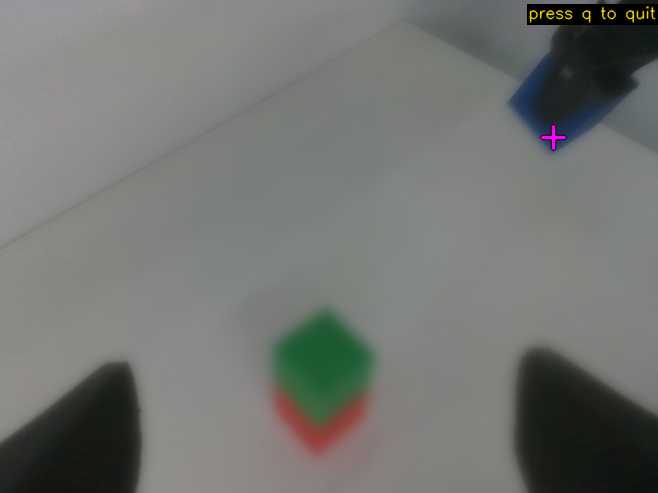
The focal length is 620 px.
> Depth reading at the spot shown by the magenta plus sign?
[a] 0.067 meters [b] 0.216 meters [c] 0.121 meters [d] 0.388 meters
d
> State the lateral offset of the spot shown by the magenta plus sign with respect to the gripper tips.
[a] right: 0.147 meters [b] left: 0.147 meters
a
